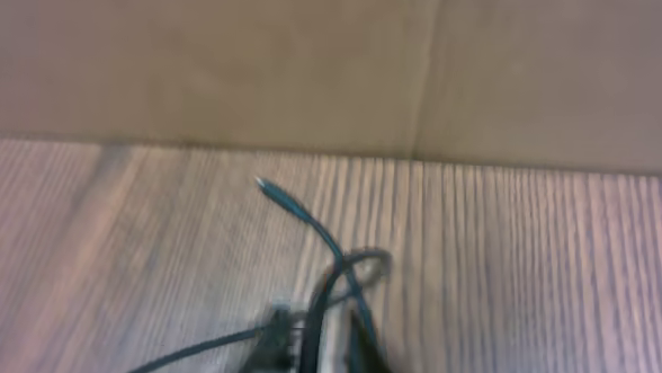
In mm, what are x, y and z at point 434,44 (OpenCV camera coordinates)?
(41, -56, 145)

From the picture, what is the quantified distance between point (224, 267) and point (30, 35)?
0.490 feet

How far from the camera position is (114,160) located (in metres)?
0.26

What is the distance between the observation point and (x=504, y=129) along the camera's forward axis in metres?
0.19

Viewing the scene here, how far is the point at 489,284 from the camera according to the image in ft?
0.64

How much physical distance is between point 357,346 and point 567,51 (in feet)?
0.45

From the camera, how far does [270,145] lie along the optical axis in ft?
0.77

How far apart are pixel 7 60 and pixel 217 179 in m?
0.12

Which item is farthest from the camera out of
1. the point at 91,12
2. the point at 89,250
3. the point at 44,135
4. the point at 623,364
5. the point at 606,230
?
the point at 44,135

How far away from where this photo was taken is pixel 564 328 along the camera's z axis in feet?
0.60

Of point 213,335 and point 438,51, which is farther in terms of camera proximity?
point 213,335

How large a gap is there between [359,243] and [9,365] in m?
0.21

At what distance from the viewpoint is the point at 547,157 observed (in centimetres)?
20.8

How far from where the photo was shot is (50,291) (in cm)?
22.2

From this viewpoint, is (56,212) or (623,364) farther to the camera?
(56,212)

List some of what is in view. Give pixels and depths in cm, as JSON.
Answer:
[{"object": "plain tan wall", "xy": [191, 63], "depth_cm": 17.1}]

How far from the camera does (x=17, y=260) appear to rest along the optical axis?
0.23 meters

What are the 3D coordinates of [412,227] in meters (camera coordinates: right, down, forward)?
(0.047, 0.024, 0.213)
